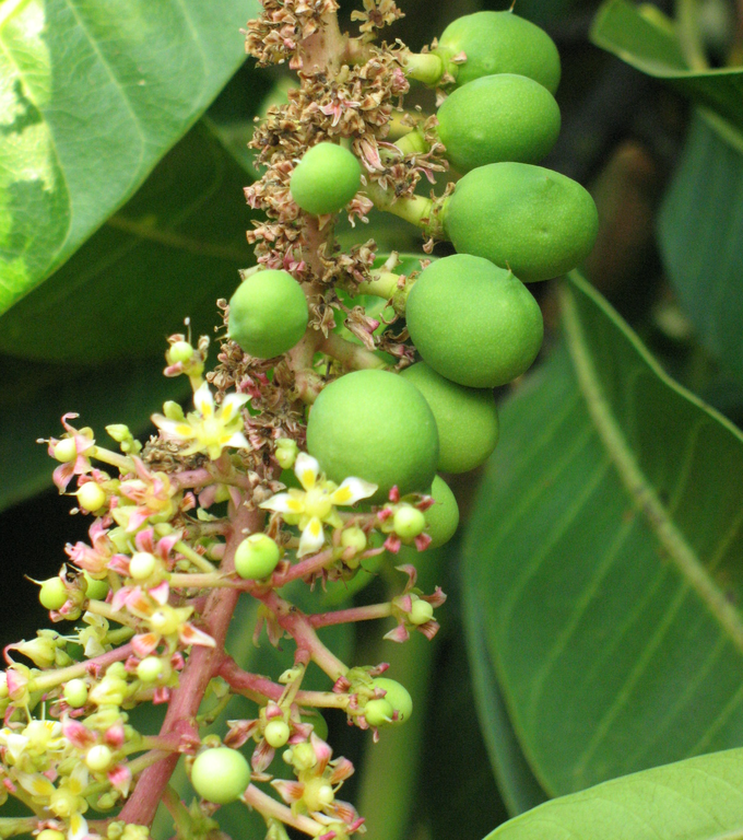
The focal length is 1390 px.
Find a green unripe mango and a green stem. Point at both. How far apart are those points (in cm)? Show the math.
Green unripe mango: pixel (522, 219), depth ≈ 11.7 cm
Green stem: pixel (405, 208), depth ≈ 12.5 cm
Difference across the image ≈ 1.0 cm
Depth difference = 12.5 − 11.7 = 0.8 cm
Total distance = √(difference across the image² + depth difference²) = √(1.0² + 0.8²) = 1.3 cm
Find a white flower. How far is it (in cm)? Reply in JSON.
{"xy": [316, 502], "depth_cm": 10.6}
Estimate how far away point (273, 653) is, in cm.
17.8
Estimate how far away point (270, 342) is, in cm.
10.9
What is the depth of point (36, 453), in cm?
18.5
